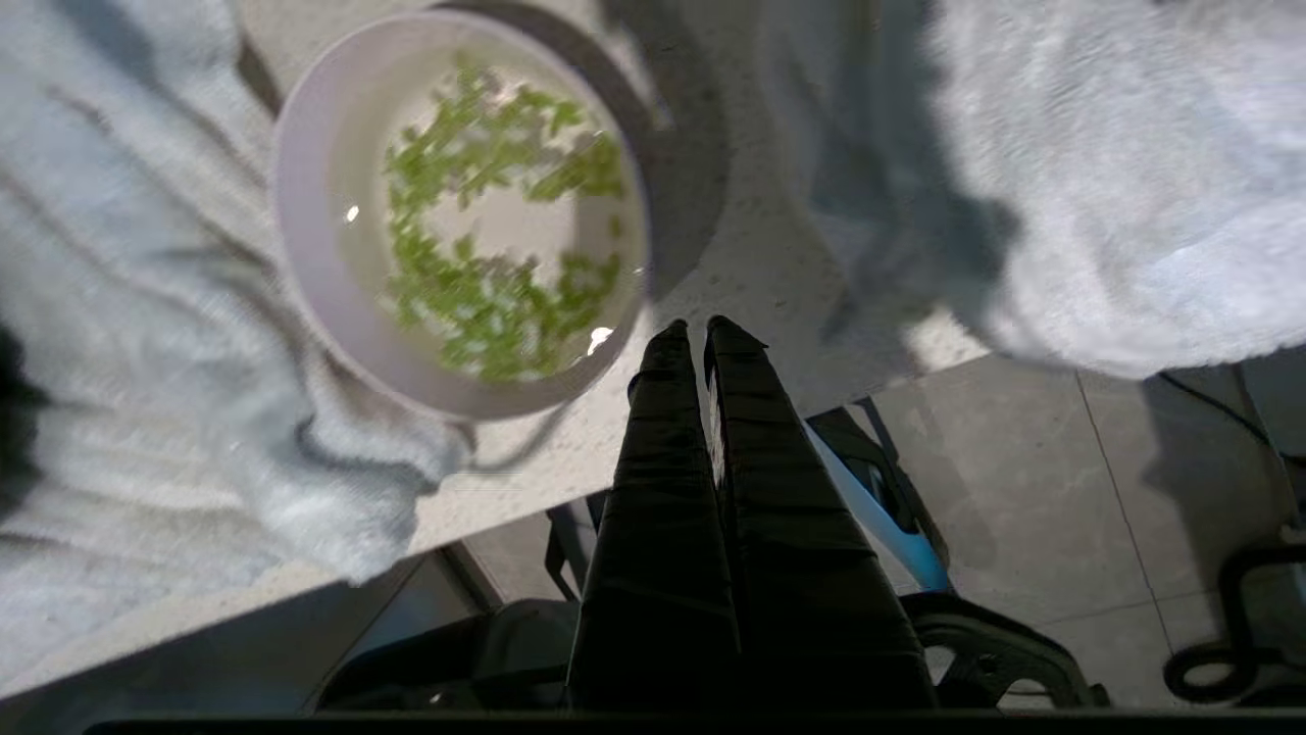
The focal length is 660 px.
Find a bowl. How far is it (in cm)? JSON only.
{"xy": [360, 95], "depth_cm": 20.4}
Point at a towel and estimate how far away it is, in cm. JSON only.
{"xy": [1045, 146], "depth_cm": 14.7}
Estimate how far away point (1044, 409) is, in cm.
118.6
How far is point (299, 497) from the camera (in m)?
0.228
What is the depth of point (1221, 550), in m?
1.231
